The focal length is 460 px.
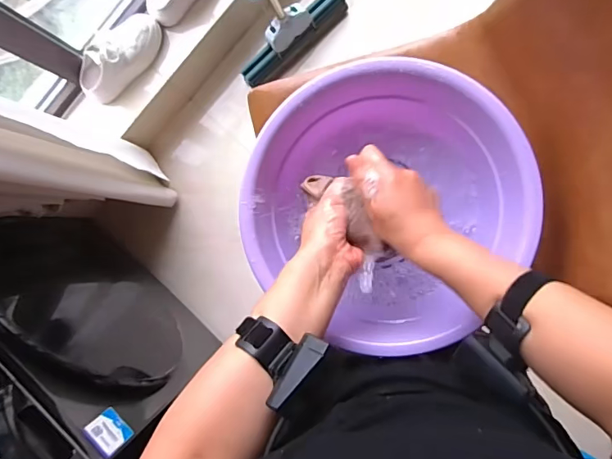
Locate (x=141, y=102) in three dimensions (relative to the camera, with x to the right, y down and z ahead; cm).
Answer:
(-49.2, -37.8, 138.0)

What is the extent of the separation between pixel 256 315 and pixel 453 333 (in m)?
0.21

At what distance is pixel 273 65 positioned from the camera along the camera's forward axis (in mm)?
1400

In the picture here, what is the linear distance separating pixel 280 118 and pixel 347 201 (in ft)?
0.42

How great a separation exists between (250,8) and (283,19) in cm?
16.0

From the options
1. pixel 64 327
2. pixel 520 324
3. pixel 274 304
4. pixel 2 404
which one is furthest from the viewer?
pixel 64 327

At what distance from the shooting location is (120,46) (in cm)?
121.8

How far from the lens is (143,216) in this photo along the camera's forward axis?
1368 millimetres

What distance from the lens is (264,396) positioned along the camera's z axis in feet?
1.27

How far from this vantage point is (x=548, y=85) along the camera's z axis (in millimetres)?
482

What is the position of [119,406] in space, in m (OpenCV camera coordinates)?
(-0.359, 0.339, 0.887)

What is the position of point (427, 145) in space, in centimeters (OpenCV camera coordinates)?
(15.6, -10.8, 59.9)

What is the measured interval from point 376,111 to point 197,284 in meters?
1.23

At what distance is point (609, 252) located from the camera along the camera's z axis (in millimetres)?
424

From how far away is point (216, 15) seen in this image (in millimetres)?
1349

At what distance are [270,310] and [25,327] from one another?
1.02 metres

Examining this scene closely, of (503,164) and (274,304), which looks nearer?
(274,304)

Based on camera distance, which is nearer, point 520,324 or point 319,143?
point 520,324

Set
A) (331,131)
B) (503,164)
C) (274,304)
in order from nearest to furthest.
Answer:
1. (274,304)
2. (503,164)
3. (331,131)

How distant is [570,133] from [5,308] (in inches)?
49.04

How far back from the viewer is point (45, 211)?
4.148 feet

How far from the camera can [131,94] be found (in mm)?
1347

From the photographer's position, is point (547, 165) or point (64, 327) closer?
point (547, 165)
